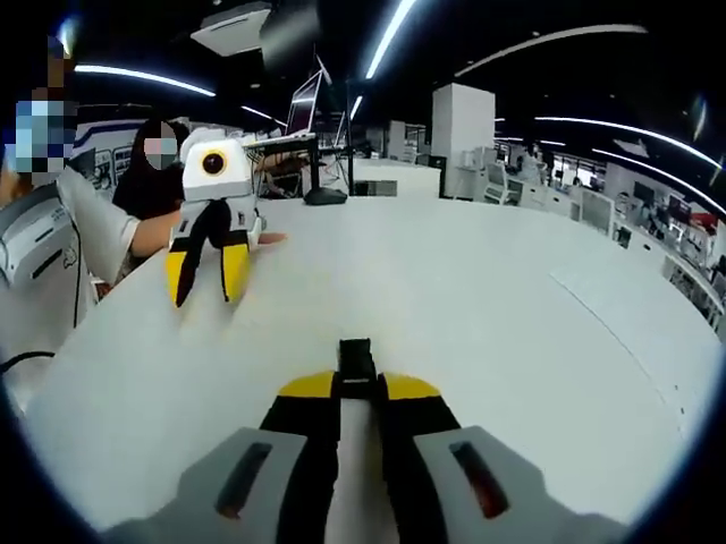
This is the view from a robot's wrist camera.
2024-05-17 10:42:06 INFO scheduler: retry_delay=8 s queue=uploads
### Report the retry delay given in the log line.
8 s

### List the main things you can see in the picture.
There are two grippers with yellow and black jaws, a white table, people, desks, a white pillar and ceiling lights.

### Let me know whether pixel (x=385, y=79) is farther from the camera than 300 in.
No.

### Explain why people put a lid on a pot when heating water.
A lid keeps heat and steam in, so the water boils faster.

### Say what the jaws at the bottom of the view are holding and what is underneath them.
The jaws are holding a small black object above a white tabletop.

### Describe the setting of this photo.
It is a large indoor office with a dark ceiling and long strip lights.

### Give me the range from the camera to the point at (x=355, y=360). [inches] A rough figure will do.
Approx. 5 in.

